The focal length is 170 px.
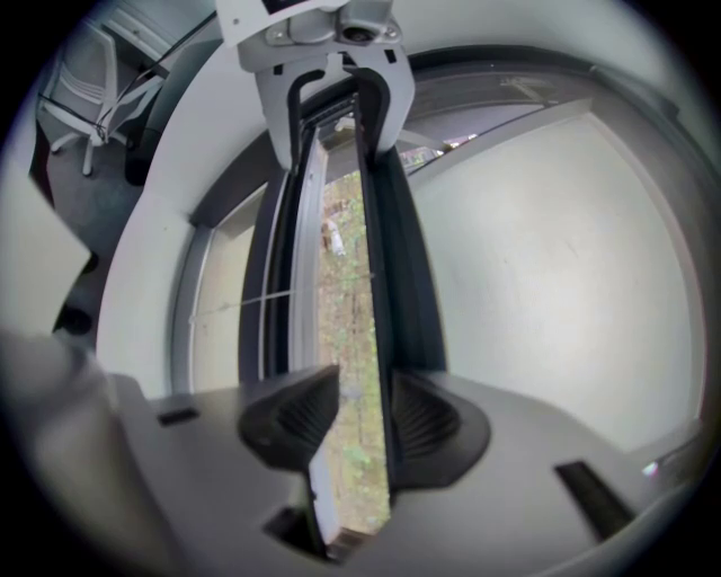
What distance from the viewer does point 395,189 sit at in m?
0.135

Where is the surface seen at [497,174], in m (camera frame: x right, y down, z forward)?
(0.327, -0.271, 0.309)

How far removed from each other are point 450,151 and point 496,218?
0.222 metres

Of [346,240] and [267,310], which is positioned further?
[346,240]

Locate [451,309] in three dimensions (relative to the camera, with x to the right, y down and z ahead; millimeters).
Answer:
(196, 57, 357)

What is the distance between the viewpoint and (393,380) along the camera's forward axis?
0.104 metres

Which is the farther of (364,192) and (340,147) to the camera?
(340,147)

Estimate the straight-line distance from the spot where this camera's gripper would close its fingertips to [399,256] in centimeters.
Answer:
8.3

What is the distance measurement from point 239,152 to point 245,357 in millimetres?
571

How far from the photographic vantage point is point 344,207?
1.997 m

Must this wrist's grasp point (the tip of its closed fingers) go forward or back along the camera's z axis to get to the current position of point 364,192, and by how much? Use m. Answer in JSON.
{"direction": "forward", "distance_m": 0.036}

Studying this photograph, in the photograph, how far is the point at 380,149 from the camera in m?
0.140

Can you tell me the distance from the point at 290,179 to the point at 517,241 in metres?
0.441

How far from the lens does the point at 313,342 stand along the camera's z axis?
255mm

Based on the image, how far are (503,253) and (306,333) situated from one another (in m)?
0.405

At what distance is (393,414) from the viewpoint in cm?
10.0

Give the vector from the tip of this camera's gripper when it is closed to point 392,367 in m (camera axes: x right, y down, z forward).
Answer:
(0.027, 0.006, 0.005)

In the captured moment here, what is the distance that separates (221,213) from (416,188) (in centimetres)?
75.1

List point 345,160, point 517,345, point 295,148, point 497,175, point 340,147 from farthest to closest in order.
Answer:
point 345,160 → point 340,147 → point 497,175 → point 517,345 → point 295,148

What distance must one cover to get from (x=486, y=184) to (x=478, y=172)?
4.5 centimetres

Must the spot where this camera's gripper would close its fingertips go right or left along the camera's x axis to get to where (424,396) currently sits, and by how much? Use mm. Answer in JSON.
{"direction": "right", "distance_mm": 37}

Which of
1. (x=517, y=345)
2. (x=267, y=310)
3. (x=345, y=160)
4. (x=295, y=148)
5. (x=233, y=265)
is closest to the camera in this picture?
(x=295, y=148)

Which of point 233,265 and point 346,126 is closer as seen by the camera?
point 346,126

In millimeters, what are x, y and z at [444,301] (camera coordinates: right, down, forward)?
(186, 40, 371)

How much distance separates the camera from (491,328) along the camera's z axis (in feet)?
0.948

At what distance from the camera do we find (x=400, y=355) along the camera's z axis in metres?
0.114

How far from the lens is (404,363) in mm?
111
